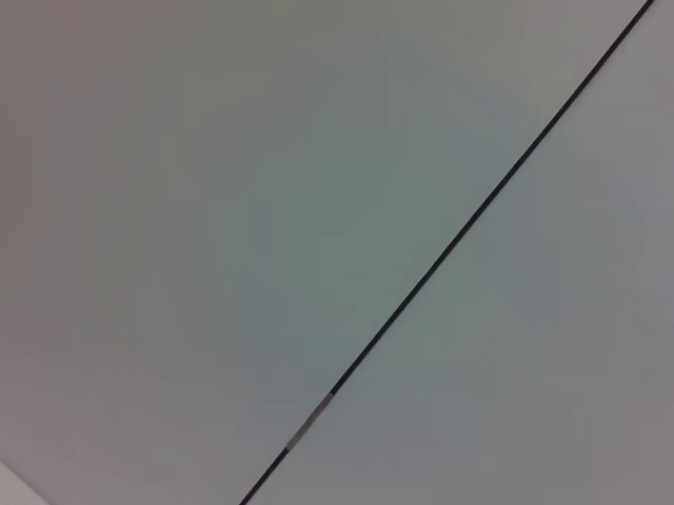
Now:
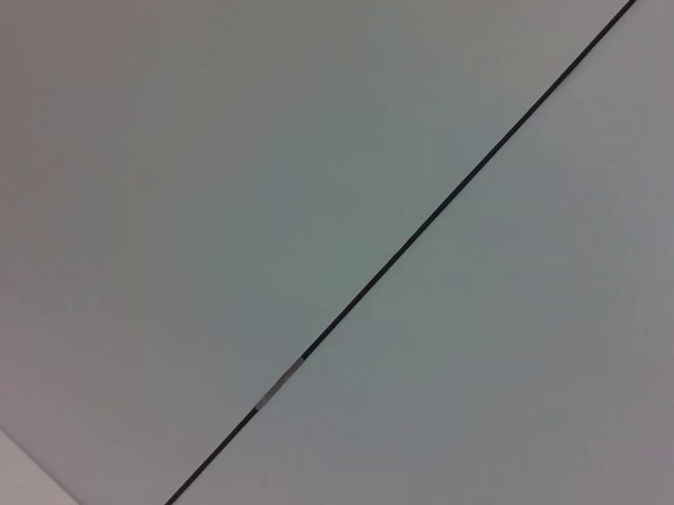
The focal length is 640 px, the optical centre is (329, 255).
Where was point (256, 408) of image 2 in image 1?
[286, 449]
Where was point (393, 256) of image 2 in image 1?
[419, 281]
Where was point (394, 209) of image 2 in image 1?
[417, 232]
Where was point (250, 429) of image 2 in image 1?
[282, 471]
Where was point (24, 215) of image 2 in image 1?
[40, 264]
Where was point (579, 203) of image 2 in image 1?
[612, 213]
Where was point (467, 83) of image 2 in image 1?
[484, 96]
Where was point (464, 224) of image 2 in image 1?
[492, 243]
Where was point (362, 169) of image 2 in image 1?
[382, 193]
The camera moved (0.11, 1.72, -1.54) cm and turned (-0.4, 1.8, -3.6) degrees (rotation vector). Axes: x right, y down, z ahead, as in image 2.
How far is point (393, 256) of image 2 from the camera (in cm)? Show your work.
Match in image 1: (419, 281)
Lens distortion: small
Without the rotation = (419, 281) rotated by (0.4, -1.8, 3.6) degrees = (397, 281)
Parallax in y = 281 - 256 = 25 px
Pixels from centre = 281 - 255 = 26 px
Depth = (focal length * move down - pixels from centre * move ahead) / parallax = (640 * 1.72 - 26 * (-1.54)) / 25 = (1100.8 - (-40.04)) / 25 = 1140.84 / 25 = 45.6 cm
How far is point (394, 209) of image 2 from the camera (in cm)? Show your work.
Match in image 1: (417, 232)
Lens distortion: small
Without the rotation = (417, 232) rotated by (0.4, -1.8, 3.6) degrees = (398, 233)
Parallax in y = 233 - 209 = 24 px
Pixels from centre = 233 - 255 = -22 px
Depth = (focal length * move down - pixels from centre * move ahead) / parallax = (640 * 1.72 - (-22) * (-1.54)) / 24 = (1100.8 - 33.88) / 24 = 1066.92 / 24 = 44.5 cm
